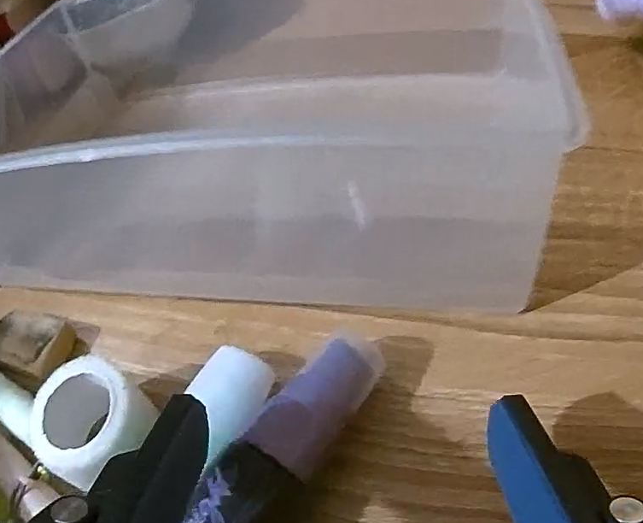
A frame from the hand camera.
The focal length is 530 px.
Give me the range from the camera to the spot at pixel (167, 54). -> About 28.4 cm.
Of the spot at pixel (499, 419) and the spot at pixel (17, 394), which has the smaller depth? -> The spot at pixel (499, 419).
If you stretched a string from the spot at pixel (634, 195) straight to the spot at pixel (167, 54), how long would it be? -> About 25.6 cm.
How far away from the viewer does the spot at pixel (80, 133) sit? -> About 28.8 cm.
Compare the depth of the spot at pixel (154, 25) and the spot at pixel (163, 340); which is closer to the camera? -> The spot at pixel (163, 340).
